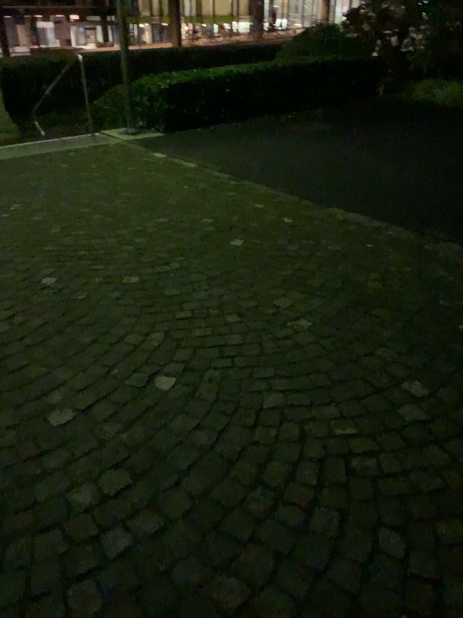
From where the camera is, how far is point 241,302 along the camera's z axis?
2695 mm

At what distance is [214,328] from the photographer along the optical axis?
8.11 feet

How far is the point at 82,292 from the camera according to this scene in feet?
9.30

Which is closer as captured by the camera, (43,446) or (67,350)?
(43,446)

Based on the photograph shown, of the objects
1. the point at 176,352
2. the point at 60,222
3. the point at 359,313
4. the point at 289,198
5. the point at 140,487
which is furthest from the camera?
the point at 289,198

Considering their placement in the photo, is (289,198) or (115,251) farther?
(289,198)

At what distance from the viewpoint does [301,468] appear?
5.55 feet

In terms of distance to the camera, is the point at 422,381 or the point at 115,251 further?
the point at 115,251

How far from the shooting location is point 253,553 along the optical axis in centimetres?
143

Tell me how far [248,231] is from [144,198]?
120cm

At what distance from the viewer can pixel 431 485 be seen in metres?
1.62

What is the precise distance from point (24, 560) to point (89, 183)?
154 inches

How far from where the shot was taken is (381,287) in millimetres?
2824

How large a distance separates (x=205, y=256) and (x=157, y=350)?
1.06m

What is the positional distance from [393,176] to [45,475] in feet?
13.4

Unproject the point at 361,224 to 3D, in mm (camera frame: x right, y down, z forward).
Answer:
(942, -557, 3689)

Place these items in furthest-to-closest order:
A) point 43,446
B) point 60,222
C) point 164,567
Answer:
point 60,222, point 43,446, point 164,567

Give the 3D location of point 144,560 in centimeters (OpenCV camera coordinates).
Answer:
(-24, 71, 142)

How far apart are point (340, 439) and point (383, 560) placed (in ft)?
1.51

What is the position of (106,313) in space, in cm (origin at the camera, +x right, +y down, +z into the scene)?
(-63, 6, 262)

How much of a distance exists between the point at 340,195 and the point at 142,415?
2953 millimetres

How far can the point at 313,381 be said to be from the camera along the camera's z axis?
2094mm

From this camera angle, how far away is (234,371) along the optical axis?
85.0 inches
